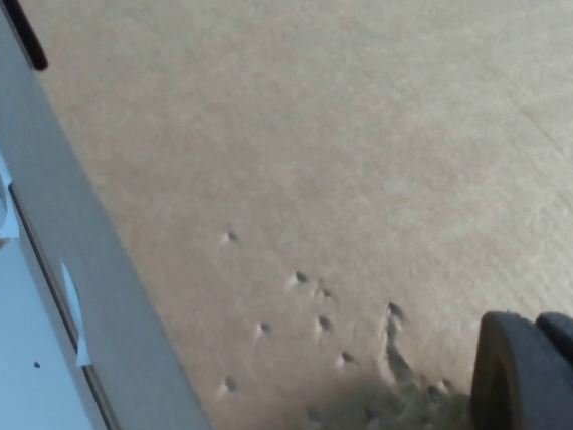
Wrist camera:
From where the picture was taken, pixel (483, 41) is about 0.191 m away.
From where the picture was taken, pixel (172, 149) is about 0.143 m away.
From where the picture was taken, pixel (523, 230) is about 0.150 m away.
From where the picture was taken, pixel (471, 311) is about 0.133 m away.
